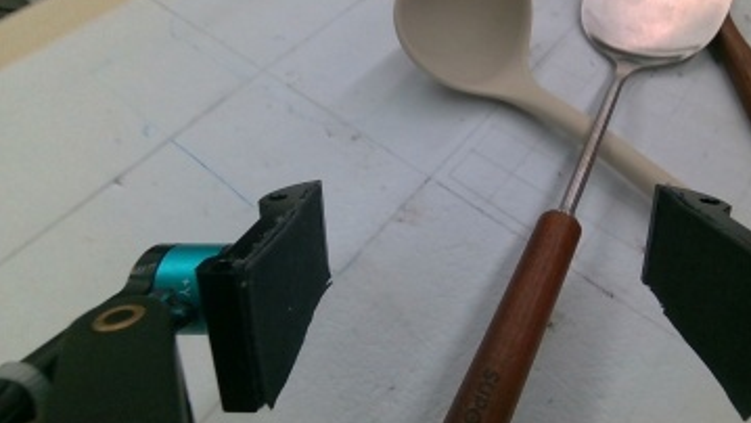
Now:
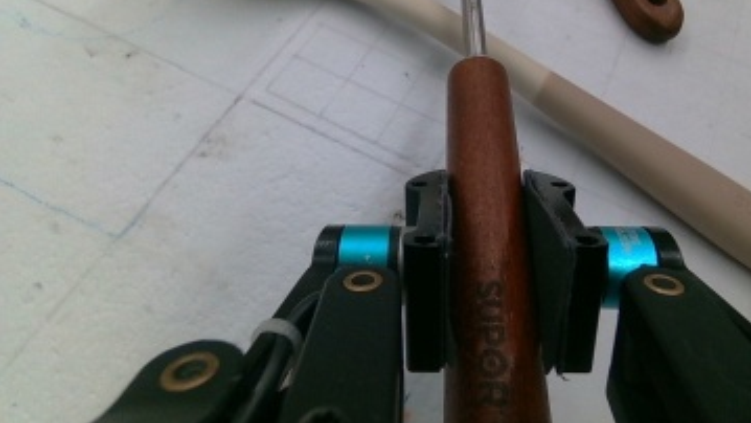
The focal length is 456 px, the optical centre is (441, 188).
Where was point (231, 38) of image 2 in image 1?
[425, 131]
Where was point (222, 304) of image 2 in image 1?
[406, 338]
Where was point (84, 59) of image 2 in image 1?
[325, 138]
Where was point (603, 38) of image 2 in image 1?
[740, 158]
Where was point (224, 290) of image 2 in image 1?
[408, 327]
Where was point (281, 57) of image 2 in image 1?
[461, 150]
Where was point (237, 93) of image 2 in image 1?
[427, 175]
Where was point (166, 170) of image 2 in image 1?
[373, 228]
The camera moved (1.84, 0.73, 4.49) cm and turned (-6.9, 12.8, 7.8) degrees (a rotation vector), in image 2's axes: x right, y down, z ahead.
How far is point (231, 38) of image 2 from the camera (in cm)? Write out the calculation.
In image 1: (425, 131)
Lens distortion: small
With the camera's turn undone = (425, 131) rotated by (6.9, -12.8, -7.8) degrees = (307, 81)
Disparity in x = 307 - 231 = 76 px
Pixels from centre = 307 - 441 = -134 px
Depth = (focal length * move right - pixels from centre * move ahead) / disparity = (456 * 1.84 - (-134) * 4.49) / 76 = (839.04 - (-601.66)) / 76 = 1440.7 / 76 = 19.0 cm
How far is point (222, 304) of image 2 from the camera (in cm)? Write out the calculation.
In image 1: (406, 338)
Lens distortion: small
With the camera's turn undone = (406, 338) rotated by (6.9, -12.8, -7.8) degrees = (321, 294)
Disparity in x = 321 - 222 = 99 px
Pixels from centre = 321 - 441 = -120 px
Depth = (focal length * move right - pixels from centre * move ahead) / disparity = (456 * 1.84 - (-120) * 4.49) / 99 = (839.04 - (-538.8)) / 99 = 1377.84 / 99 = 13.9 cm
